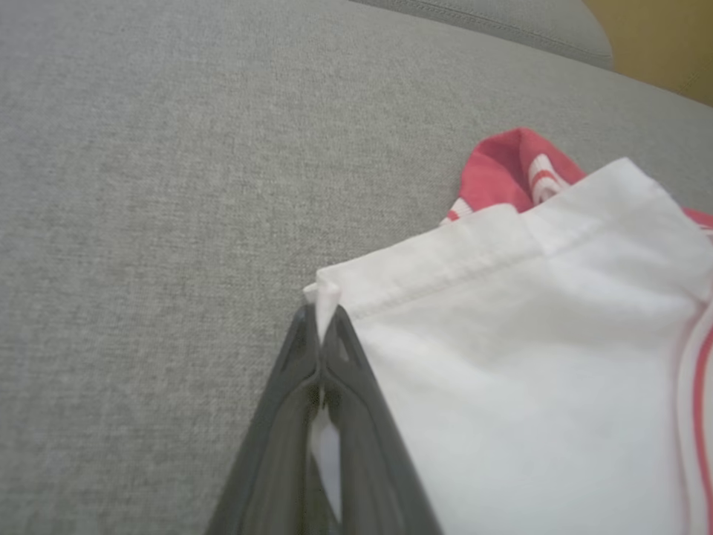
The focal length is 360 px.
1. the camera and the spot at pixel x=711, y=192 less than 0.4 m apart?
Yes
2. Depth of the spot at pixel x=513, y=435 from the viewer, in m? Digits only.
0.097
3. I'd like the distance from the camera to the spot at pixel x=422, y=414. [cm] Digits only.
9.4
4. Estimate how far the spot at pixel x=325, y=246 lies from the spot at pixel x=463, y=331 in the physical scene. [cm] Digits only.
4.8
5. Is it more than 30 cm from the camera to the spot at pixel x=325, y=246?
No
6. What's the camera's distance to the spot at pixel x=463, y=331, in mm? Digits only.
107
